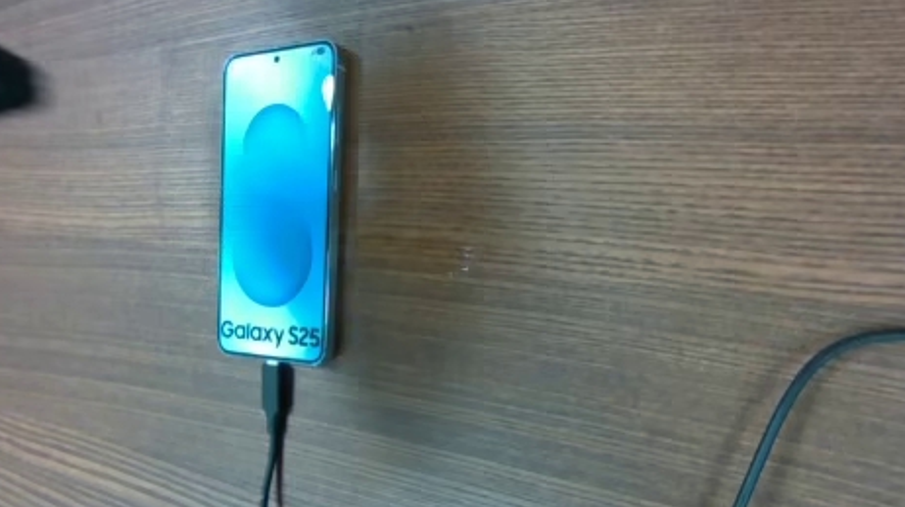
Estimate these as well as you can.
Question: Give me the range from the camera to the phone at <281, 83>. Report lengths in centimetres.
Answer: 29.3 cm

Question: How far does the phone at <281, 83> extend at its longest in centimetres?
Answer: 14.5 cm

